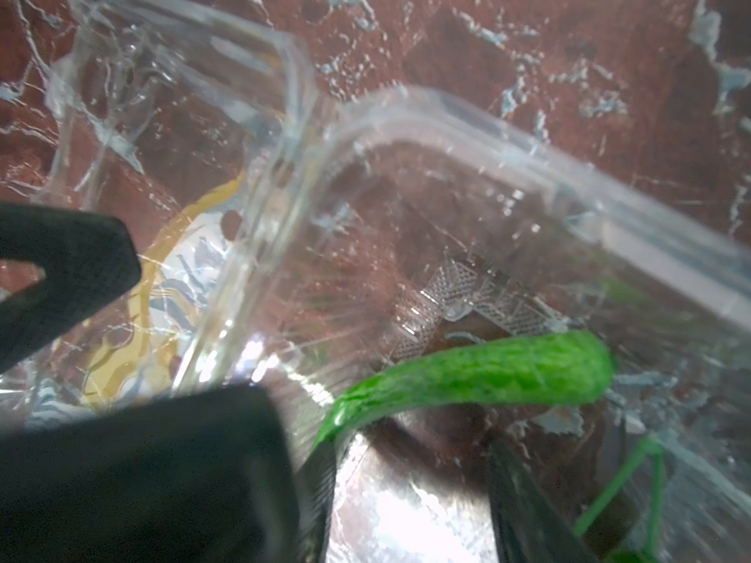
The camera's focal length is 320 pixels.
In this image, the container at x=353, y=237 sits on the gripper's left.
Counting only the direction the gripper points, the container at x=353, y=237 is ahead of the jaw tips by 1.6 in.
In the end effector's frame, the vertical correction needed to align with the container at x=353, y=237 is 2.0 in up.
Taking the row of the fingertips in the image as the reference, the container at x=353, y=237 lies above it.
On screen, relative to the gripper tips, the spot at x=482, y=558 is lower.
